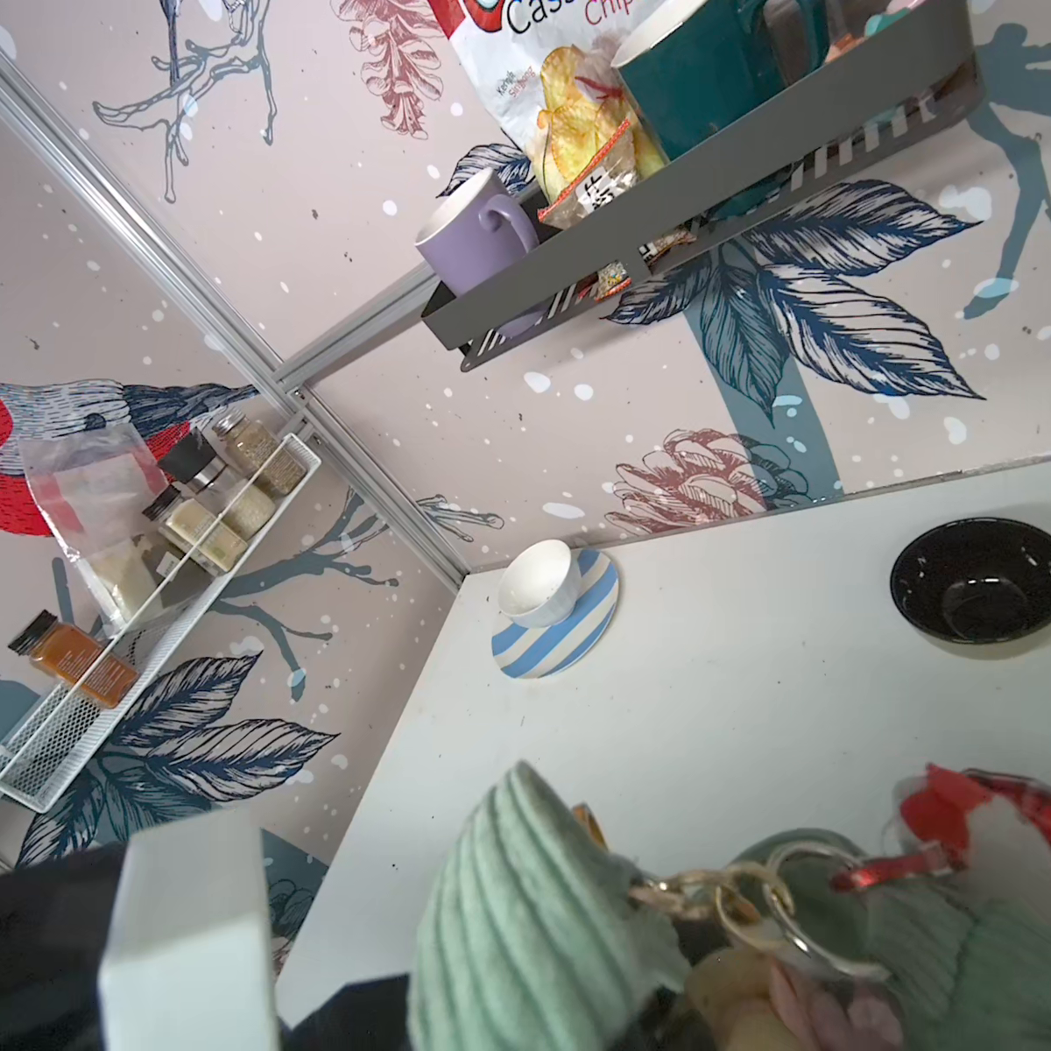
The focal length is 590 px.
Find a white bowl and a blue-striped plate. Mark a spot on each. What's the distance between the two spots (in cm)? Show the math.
White bowl: at (543, 578), depth ~ 80.3 cm
Blue-striped plate: at (531, 651), depth ~ 77.9 cm
Difference across the image ~ 8.9 cm
Depth difference = 80.3 - 77.9 = 2.4 cm
Straight-line distance = sqrt(difference across the image**2 + depth difference**2) = sqrt(8.9**2 + 2.4**2) = 9.2 cm
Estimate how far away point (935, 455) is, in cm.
61.5
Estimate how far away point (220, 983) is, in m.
0.08
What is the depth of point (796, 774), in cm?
49.0
